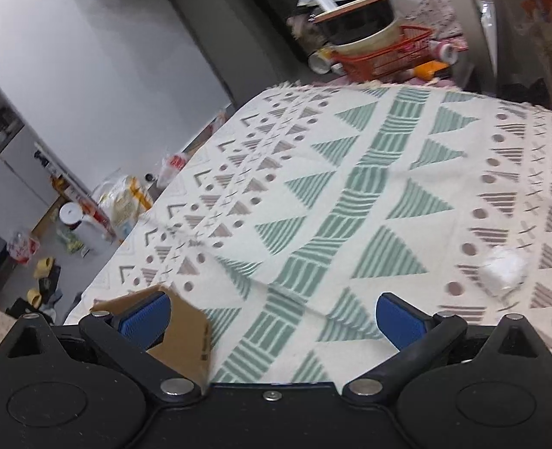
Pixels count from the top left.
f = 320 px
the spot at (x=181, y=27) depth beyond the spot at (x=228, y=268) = 94.5 cm
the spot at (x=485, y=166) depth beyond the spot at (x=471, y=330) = 24.5 cm
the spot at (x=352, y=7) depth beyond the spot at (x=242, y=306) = 6.3 cm
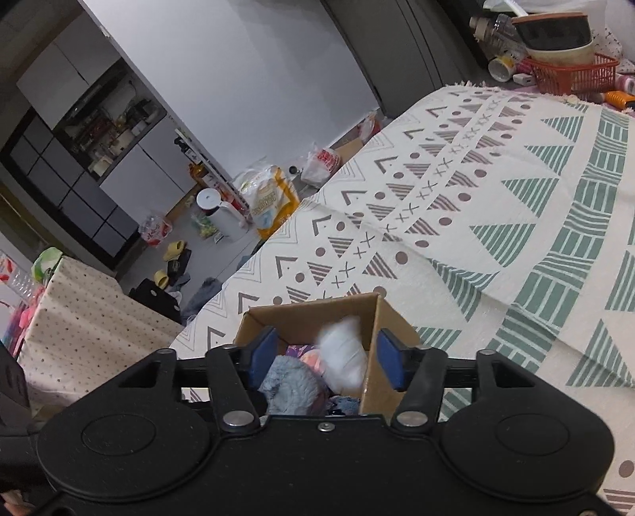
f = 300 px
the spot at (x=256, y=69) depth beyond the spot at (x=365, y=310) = 86.0 cm
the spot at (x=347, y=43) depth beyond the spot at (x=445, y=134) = 80.2 cm
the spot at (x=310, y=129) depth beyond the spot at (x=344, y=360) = 111.3 cm
